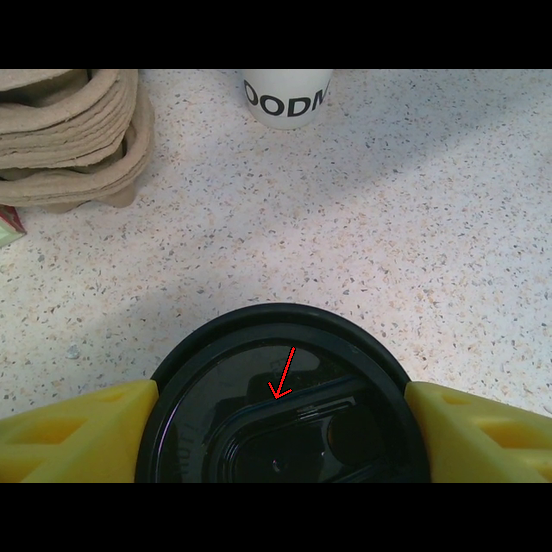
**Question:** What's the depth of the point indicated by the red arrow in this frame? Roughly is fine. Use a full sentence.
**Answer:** The point indicated by the red arrow has a depth from the camera of 9 cm.

